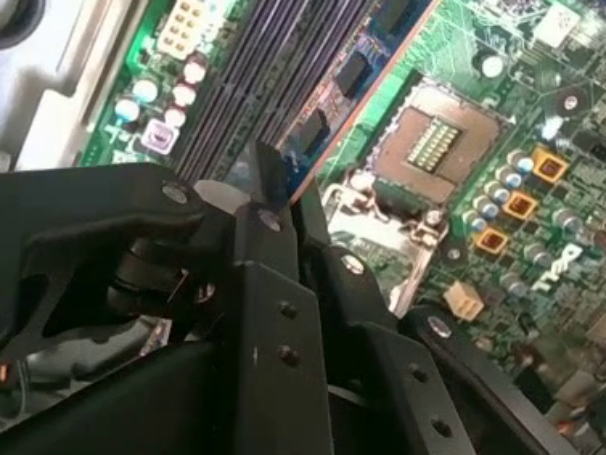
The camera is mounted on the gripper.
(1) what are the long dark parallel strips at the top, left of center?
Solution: memory slots
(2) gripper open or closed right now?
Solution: The black fingers look closed or nearly closed.
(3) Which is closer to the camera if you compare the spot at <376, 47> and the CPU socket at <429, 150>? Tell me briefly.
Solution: The spot at <376, 47>, by the look of it.
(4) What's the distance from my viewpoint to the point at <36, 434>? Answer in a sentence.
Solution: I'd say 63 mm.
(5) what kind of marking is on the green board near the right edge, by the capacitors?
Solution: white printed lettering
